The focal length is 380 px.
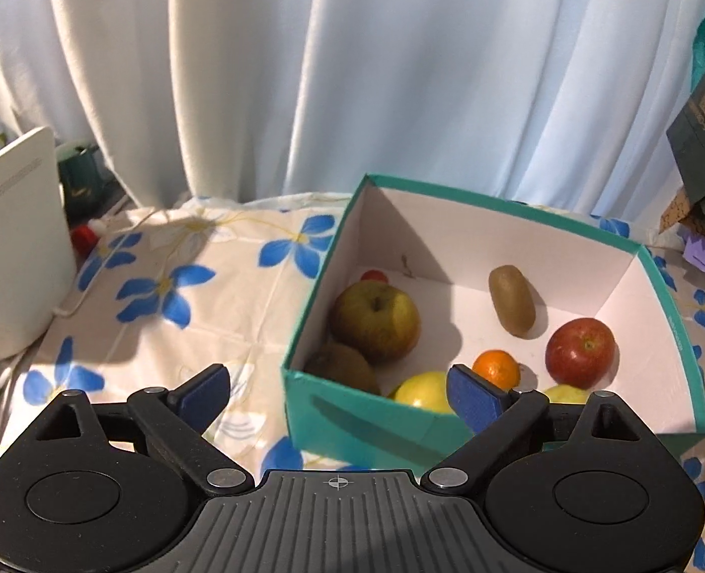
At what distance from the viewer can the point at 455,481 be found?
2.39 inches

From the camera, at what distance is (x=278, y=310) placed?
1.092ft

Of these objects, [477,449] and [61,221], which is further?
[61,221]

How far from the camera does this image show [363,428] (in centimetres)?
18.9

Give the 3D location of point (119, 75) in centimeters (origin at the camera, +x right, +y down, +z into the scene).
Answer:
(-26.2, -23.9, 31.7)

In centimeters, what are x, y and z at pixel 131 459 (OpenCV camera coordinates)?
(-4.3, 3.5, 5.9)

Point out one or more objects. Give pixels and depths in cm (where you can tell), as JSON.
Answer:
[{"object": "green-yellow apple", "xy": [376, 321], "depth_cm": 26.4}, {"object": "yellow fruit", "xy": [424, 392], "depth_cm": 22.5}, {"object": "flowered tablecloth", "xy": [175, 298], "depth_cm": 33.3}, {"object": "red apple", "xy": [581, 346], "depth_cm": 27.0}, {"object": "teal box", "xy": [669, 313]}, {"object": "brown kiwi", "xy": [512, 300], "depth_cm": 31.6}]

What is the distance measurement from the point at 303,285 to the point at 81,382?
227 millimetres

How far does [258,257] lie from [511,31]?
397mm

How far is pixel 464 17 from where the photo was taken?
333mm

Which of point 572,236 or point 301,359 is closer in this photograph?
point 301,359

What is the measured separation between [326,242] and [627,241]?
31.0 centimetres

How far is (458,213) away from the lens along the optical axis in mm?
317

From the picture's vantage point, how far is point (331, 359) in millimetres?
227

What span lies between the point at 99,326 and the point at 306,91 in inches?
12.72

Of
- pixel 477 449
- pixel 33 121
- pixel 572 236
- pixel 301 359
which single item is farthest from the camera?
pixel 33 121

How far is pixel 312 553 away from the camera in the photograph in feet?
0.14

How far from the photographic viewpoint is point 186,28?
0.924 feet
